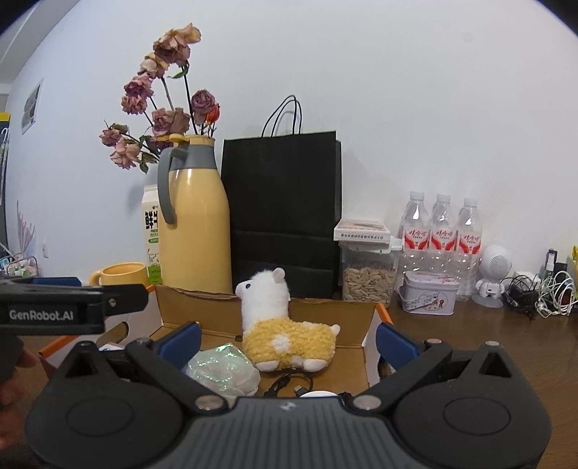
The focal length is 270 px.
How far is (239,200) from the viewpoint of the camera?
553 millimetres

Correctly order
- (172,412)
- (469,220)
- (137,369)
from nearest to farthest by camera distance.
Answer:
(172,412)
(137,369)
(469,220)

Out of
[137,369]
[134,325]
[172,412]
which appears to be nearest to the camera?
[172,412]

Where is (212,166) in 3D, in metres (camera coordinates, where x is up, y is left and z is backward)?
(0.170, 0.140, -0.452)

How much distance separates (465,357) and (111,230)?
1.06m

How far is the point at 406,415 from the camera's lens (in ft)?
0.16

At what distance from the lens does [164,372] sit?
6.7 cm

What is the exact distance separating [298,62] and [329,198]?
1.273 ft

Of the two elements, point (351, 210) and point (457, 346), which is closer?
point (457, 346)

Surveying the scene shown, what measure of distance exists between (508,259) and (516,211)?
13.7 centimetres

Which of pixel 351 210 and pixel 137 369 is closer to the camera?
pixel 137 369

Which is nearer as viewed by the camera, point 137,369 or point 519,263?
point 137,369

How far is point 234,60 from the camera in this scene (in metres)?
0.58

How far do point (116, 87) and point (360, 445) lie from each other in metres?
1.17

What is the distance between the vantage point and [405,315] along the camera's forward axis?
45.2 centimetres

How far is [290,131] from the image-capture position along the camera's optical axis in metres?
0.59

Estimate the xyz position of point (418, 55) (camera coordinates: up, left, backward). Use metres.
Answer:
(0.494, -0.310, -0.448)

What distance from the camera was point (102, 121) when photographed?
755 millimetres

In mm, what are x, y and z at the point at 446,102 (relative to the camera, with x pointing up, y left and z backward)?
(364, -363, -463)

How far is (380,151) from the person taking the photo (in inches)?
21.31

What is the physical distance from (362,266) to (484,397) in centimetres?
44.5

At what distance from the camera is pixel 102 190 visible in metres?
0.82

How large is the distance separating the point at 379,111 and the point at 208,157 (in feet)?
1.28
